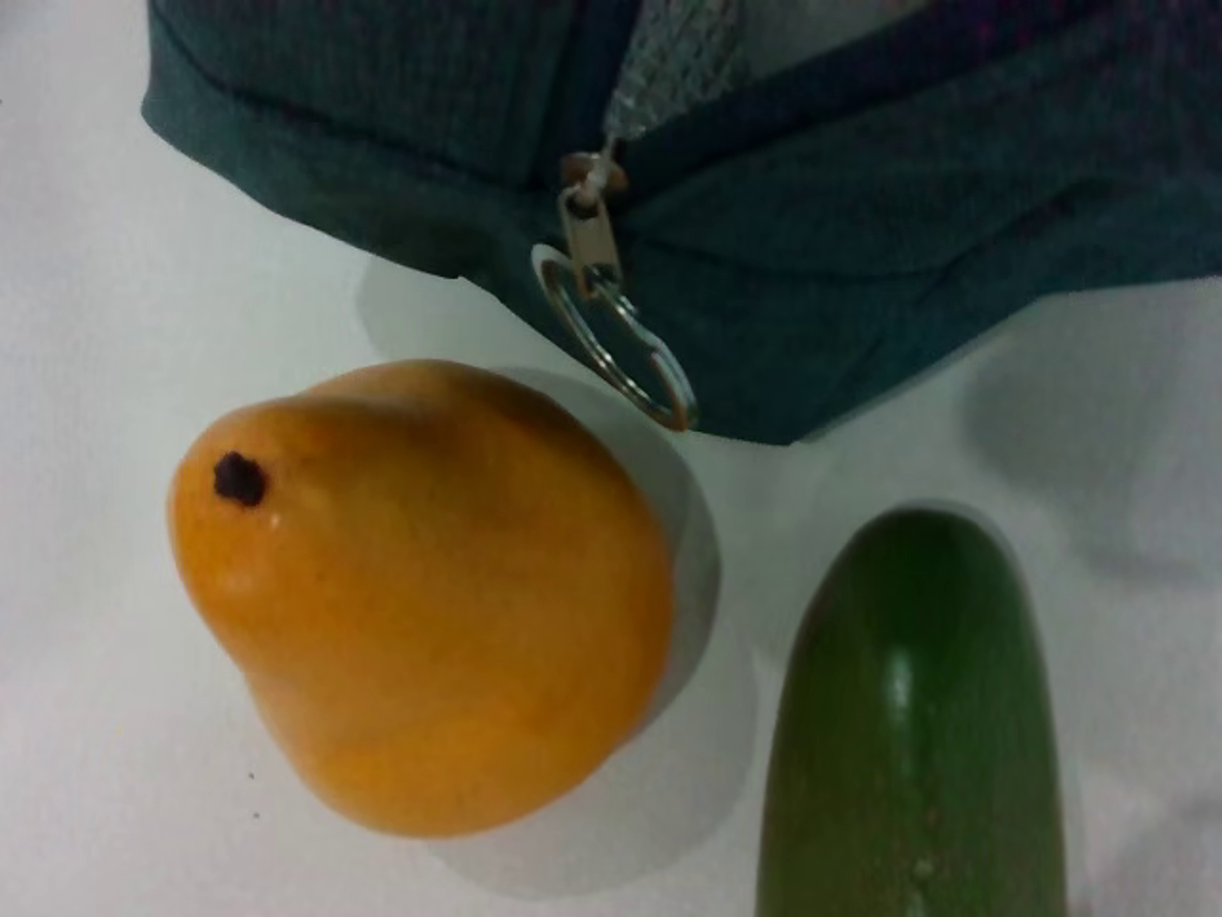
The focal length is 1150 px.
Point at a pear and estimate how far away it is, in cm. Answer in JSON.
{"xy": [432, 593], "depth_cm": 15.3}
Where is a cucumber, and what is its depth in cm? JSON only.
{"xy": [917, 728], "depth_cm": 16.6}
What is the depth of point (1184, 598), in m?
0.221
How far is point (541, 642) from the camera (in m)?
0.170
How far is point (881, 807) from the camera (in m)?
0.164
